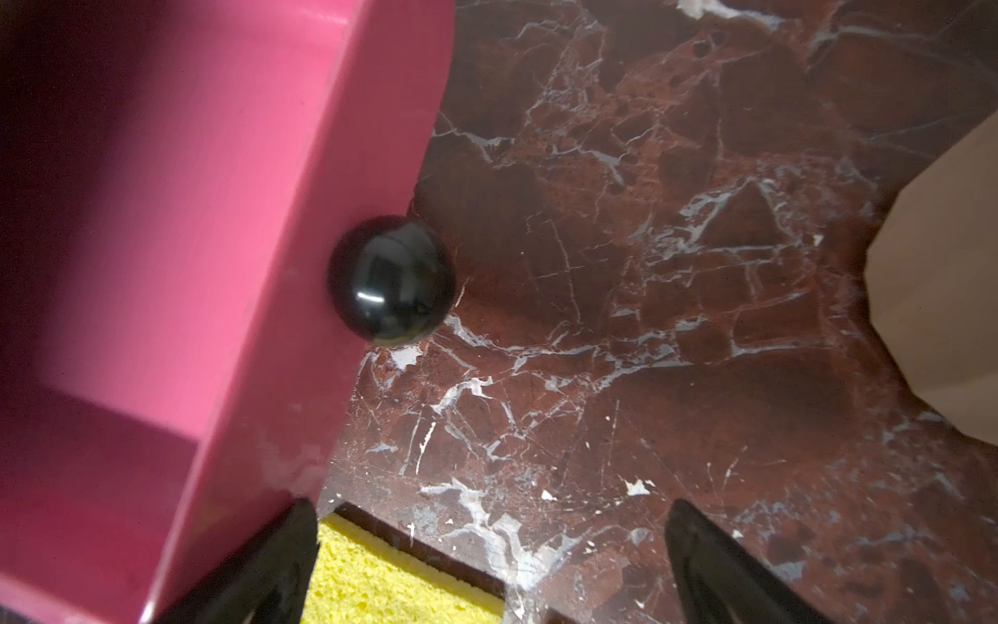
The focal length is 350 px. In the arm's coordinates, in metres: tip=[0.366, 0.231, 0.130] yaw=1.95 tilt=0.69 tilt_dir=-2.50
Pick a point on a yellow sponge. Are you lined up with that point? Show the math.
Yellow sponge: at (372, 583)
Spot straight below the gripper: (531, 447)
Gap right in the picture ~ -0.090 m
Gap up in the picture ~ -0.071 m
Picture right, in the arm's axes = (cos(yaw), sin(yaw)) = (cos(1.95), sin(1.95)) = (-0.370, 0.929)
Picture up, in the arm's axes = (-sin(yaw), cos(yaw)) = (-0.929, -0.370)
Move = gap right * picture right + gap up * picture up = -0.090 * (-0.370, 0.929) + (-0.071) * (-0.929, -0.370) = (0.099, -0.057) m
Goal = tip + move = (0.366, 0.231) + (0.099, -0.057) = (0.465, 0.174) m
Length of the move = sqrt(0.099**2 + (-0.057)**2) = 0.114 m
Lined up (within 0.02 m)? 0.114 >= 0.02, so no
